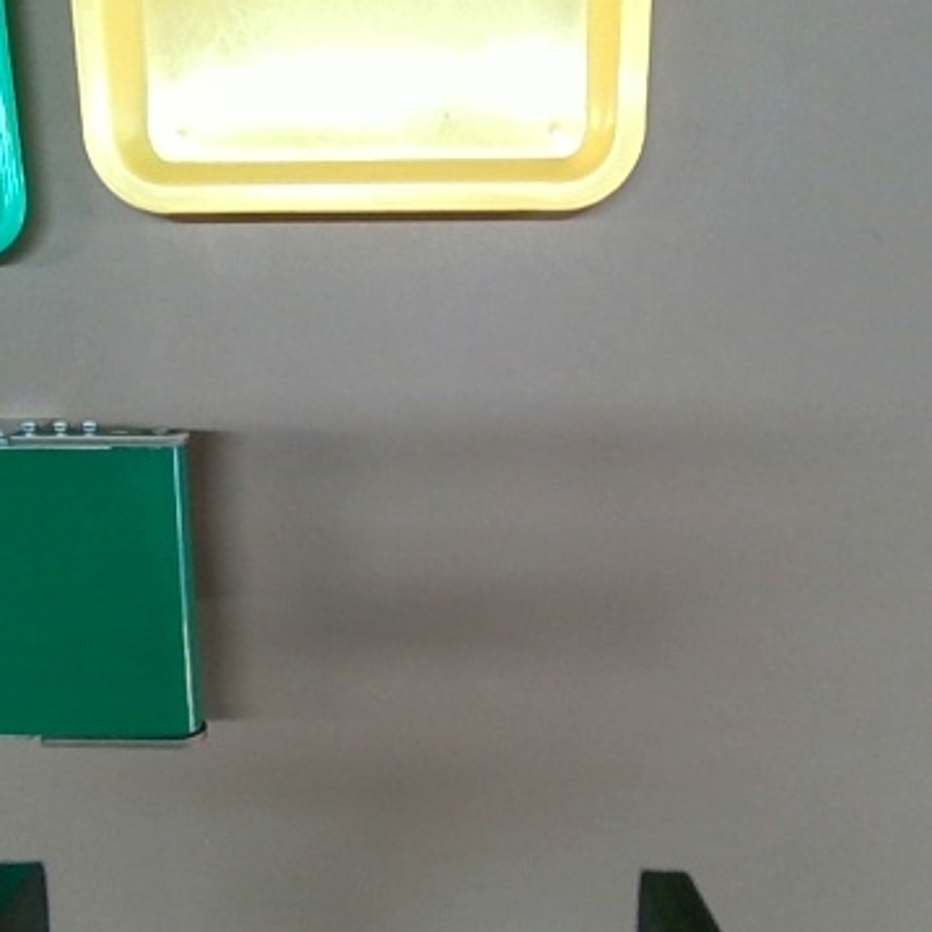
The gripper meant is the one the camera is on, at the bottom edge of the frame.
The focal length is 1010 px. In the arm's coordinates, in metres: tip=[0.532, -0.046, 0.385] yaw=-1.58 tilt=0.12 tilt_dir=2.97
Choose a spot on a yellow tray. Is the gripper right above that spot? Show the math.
Yellow tray: pixel (289, 55)
Spot straight below the gripper: (405, 470)
Error right in the picture ≈ -0.052 m
Error up in the picture ≈ 0.207 m
Picture right, in the arm's axes = (cos(yaw), sin(yaw)) = (cos(-1.58), sin(-1.58)) = (-0.009, -1.000)
Picture up, in the arm's axes = (-sin(yaw), cos(yaw)) = (1.000, -0.009)
Move = error right * picture right + error up * picture up = -0.052 * (-0.009, -1.000) + 0.207 * (1.000, -0.009) = (0.207, 0.050) m
Target = tip + move = (0.532, -0.046) + (0.207, 0.050) = (0.739, 0.004) m
Length of the move = sqrt(0.207^2 + 0.050^2) = 0.213 m
Lined up (within 0.02 m)? 0.213 >= 0.02, so no
